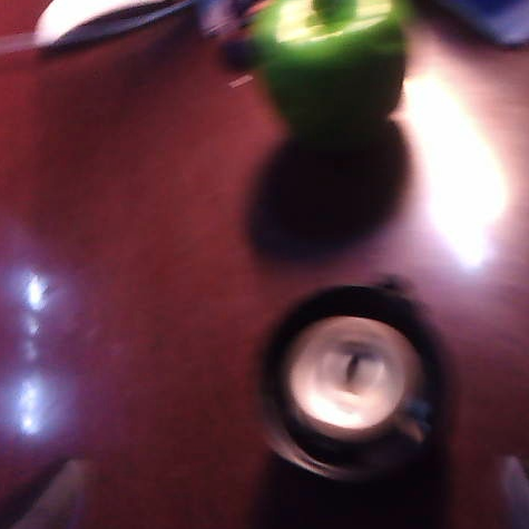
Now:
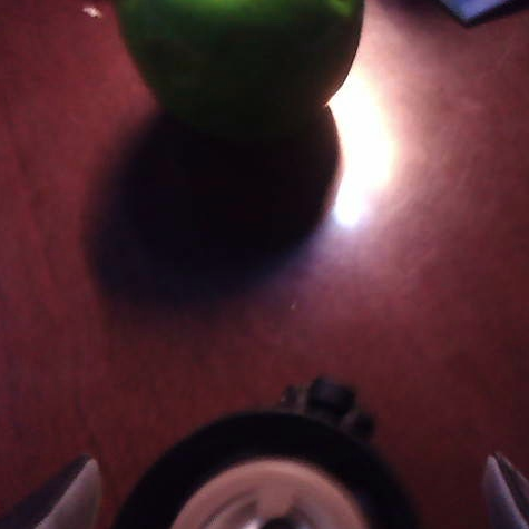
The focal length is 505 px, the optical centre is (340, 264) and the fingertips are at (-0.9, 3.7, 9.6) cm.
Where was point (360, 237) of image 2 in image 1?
[428, 208]
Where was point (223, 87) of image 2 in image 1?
[323, 110]
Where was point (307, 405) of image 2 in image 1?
[378, 285]
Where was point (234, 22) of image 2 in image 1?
[324, 69]
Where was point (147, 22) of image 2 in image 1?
[274, 77]
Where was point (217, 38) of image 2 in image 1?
[317, 78]
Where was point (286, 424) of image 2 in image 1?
[364, 296]
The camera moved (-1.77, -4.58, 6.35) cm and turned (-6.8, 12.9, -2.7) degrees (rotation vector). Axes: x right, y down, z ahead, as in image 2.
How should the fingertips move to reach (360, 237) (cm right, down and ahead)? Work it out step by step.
Same point in image 1: (428, 208)
Lens distortion: small
Without the rotation = (428, 208) rotated by (6.8, -12.9, 2.7) degrees = (318, 149)
Parallax in y = 149 - 237 = -88 px
Pixels from centre = 149 - 264 = -115 px
Depth = (focal length * move down - pixels from centre * move ahead) / parallax = (505 * (-4.58) - (-115) * 6.35) / (-88) = (-2312.9 - (-730.25)) / (-88) = -1582.65 / (-88) = 18.0 cm
Right of the camera = (x - centre x) * depth / focal length = (360 - 340) * 18.0 / 505 = 0.7 cm
Down from the camera = (y - centre y) * depth / focal length = (237 - 264) * 18.0 / 505 = -1.0 cm
Offset = (right, down, depth) - fingertips = (0.7, -1.0, 18.0) - (-0.9, 3.7, 9.6) = (1.6, -4.7, 8.4) cm
Is that point where the fingertips would close? no
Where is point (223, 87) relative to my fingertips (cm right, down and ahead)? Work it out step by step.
Same point in image 1: (323, 110)
Lens distortion: small
Without the rotation = (323, 110) rotated by (6.8, -12.9, 2.7) degrees = (212, 32)
Parallax in y = 32 - 87 = -55 px
Pixels from centre = 32 - 264 = -232 px
Depth = (focal length * move down - pixels from centre * move ahead) / parallax = (505 * (-4.58) - (-232) * 6.35) / (-55) = (-2312.9 - (-1473.2)) / (-55) = -839.7 / (-55) = 15.3 cm
Right of the camera = (x - centre x) * depth / focal length = (223 - 340) * 15.3 / 505 = -3.5 cm
Down from the camera = (y - centre y) * depth / focal length = (87 - 264) * 15.3 / 505 = -5.4 cm
Offset = (right, down, depth) - fingertips = (-3.5, -5.4, 15.3) - (-0.9, 3.7, 9.6) = (-2.6, -9.1, 5.7) cm
Is that point where the fingertips would close? no
